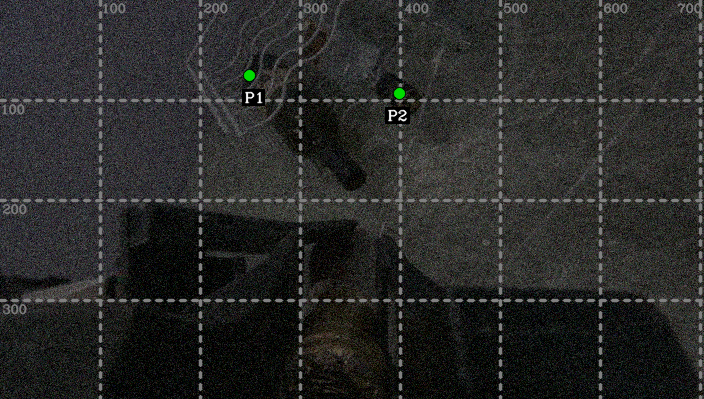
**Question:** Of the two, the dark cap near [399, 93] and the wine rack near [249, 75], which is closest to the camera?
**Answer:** The dark cap, I think.

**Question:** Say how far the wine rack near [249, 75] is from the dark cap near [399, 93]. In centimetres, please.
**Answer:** Close to 26.1 cm.

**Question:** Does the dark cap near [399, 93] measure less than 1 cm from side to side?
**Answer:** No.

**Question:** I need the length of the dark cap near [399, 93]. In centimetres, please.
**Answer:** Somewhere around 5.2 cm.

